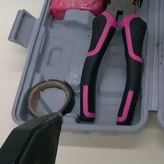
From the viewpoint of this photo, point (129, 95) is 8.0 in away.
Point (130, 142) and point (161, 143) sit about 1.0 in from each other.
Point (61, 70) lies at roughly 9.8 in from the camera.
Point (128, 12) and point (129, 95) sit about 3.1 in from each other.
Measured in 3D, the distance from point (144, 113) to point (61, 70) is 3.9 in.
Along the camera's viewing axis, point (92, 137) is 8.4 in out.
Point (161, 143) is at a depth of 7.7 in.
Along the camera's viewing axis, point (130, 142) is 8.0 in out.
